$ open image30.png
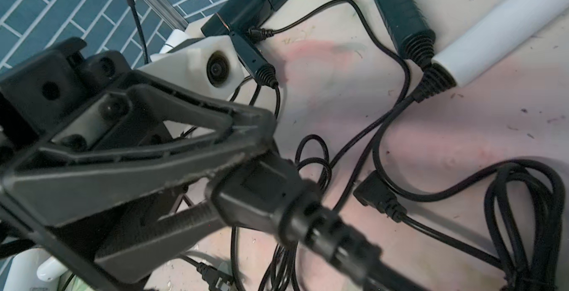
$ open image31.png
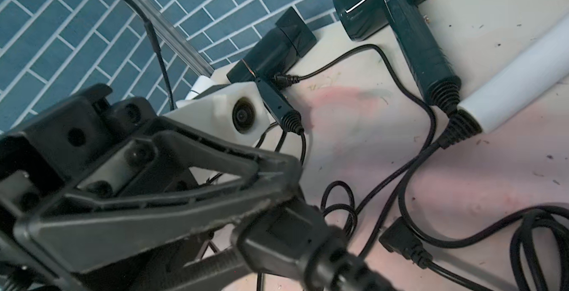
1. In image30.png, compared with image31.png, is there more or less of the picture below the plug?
more
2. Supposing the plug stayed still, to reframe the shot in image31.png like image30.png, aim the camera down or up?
down
